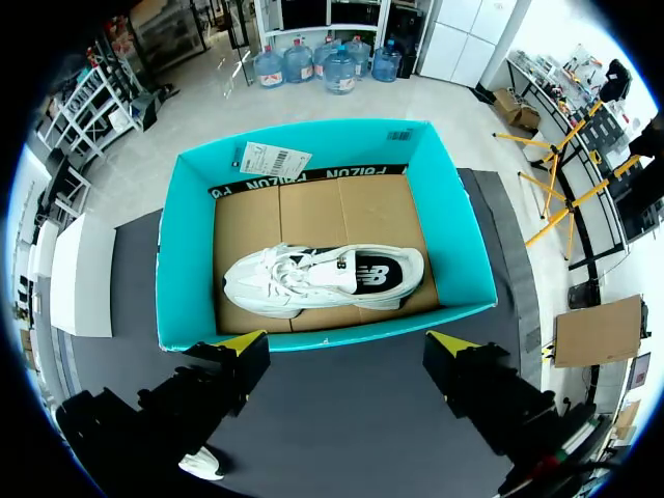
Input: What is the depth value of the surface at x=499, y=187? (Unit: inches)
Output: 17.7 in.
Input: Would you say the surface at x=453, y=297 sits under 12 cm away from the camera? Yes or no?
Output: no
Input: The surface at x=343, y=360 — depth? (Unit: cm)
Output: Maybe 32.3 cm.
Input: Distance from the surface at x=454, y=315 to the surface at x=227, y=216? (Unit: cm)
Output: Somewhere around 40.5 cm.
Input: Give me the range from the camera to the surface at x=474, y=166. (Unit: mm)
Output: About 1437 mm from the camera.
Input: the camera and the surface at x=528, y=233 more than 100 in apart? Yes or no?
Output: no
